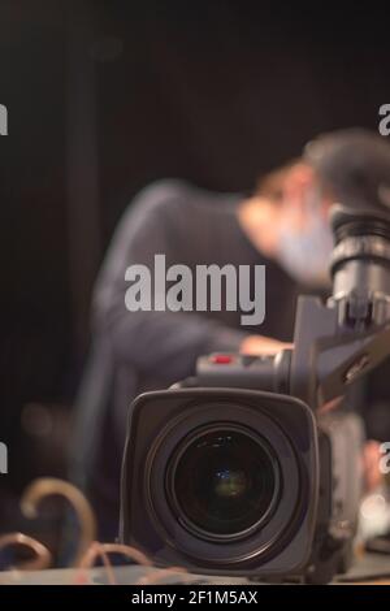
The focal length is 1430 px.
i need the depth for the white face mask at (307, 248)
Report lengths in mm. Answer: 2042 millimetres
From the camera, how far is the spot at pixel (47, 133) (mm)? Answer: 2052 millimetres
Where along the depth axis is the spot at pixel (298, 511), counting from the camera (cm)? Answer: 176.8 centimetres
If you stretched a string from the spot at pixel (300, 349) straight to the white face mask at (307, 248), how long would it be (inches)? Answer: 11.3 inches
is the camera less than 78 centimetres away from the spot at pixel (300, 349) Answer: No
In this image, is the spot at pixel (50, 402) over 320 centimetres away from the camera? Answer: No
